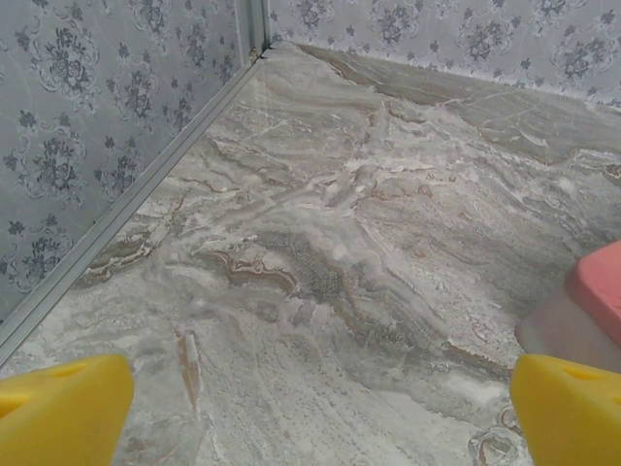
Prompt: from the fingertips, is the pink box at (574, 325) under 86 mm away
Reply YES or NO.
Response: NO.

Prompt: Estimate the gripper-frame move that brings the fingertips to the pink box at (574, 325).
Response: 146 mm to the right; 69 mm down; 105 mm forward.

